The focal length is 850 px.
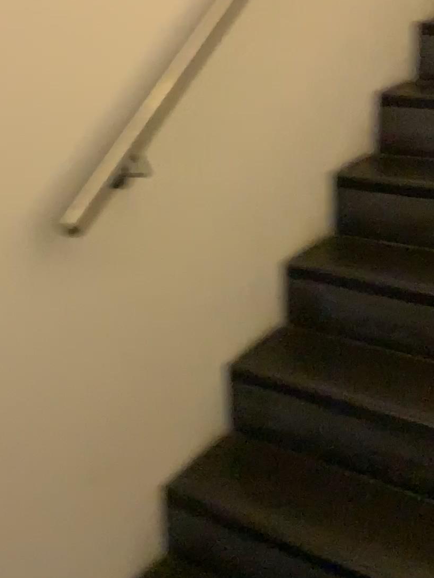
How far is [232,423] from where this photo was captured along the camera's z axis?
79.7 inches

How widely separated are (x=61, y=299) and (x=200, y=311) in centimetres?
47

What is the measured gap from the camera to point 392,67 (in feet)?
8.30

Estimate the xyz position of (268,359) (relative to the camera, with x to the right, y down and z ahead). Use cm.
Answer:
(12, 16, 204)

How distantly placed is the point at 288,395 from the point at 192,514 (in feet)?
1.09

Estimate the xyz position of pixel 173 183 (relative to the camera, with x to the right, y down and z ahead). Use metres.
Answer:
(-0.09, -0.21, 1.70)

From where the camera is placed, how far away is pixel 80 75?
1.40 m

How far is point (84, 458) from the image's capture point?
1.62 meters

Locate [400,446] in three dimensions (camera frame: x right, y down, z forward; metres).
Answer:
(0.37, 0.32, 1.81)

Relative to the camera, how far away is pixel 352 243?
2247 millimetres

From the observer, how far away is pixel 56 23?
4.36ft

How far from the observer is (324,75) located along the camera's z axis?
2.18m

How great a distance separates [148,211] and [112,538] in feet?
2.18

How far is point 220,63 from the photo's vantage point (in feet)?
5.77

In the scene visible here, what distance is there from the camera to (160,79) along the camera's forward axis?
4.92ft
